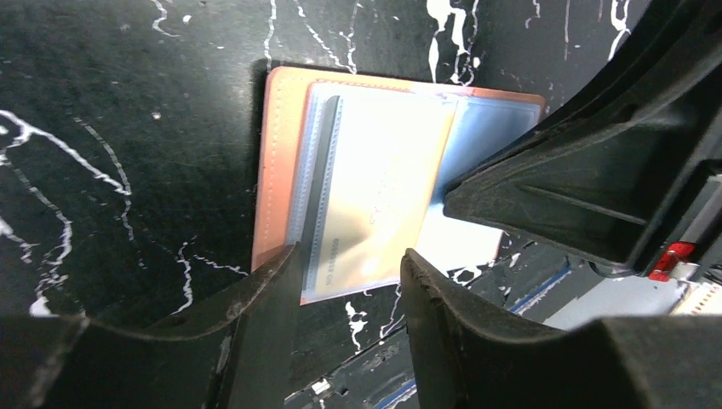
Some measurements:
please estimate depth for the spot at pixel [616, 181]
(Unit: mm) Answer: 143 mm or so.
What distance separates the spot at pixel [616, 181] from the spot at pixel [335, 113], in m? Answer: I get 0.113 m.
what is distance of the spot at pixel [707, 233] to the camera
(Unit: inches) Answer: 5.2 in from the camera.
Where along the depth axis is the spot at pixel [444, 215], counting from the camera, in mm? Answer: 175 mm from the camera.
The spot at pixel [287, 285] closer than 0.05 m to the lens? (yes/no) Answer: no
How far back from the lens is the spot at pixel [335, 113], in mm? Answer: I'd say 133 mm.
